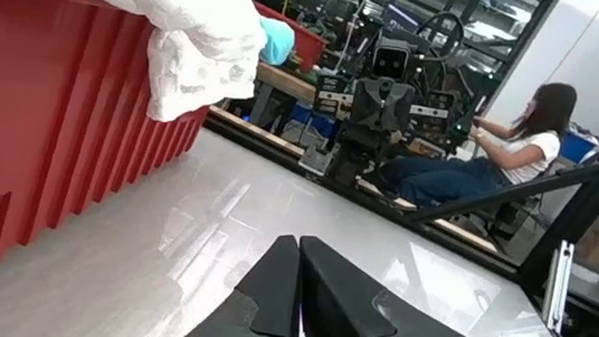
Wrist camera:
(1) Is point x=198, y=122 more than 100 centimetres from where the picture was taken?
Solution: No.
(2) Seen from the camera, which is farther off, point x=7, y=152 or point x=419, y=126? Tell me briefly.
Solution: Between point x=419, y=126 and point x=7, y=152, the one that lies farther from the camera is point x=419, y=126.
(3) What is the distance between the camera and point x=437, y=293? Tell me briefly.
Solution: The range from the camera to point x=437, y=293 is 58.9 centimetres.
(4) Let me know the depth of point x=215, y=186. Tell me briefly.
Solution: Point x=215, y=186 is at a depth of 57.5 centimetres.
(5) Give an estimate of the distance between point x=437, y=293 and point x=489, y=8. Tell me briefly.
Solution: The Euclidean distance from point x=437, y=293 to point x=489, y=8 measures 483.9 centimetres.
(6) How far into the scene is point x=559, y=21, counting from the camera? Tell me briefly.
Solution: Seen from the camera, point x=559, y=21 lies at a depth of 451.7 centimetres.
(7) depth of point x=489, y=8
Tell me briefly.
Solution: The distance between the lens and point x=489, y=8 is 468.4 centimetres.
